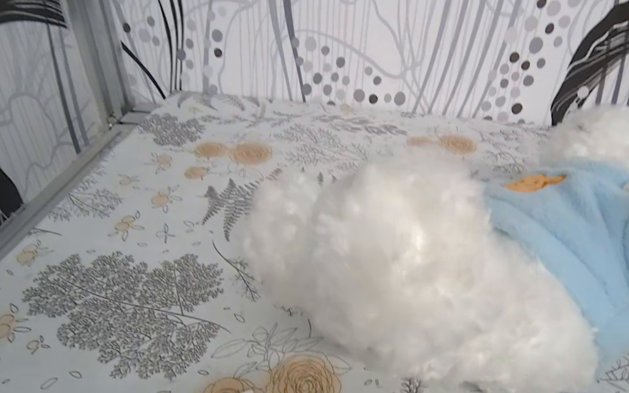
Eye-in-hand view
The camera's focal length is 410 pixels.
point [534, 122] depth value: 48.7 cm
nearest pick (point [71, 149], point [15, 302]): point [15, 302]
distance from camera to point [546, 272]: 17.4 cm
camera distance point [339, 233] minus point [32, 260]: -16.1 cm
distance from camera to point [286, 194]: 21.4 cm
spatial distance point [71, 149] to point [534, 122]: 53.5 cm
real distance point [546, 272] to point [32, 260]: 30.9 cm
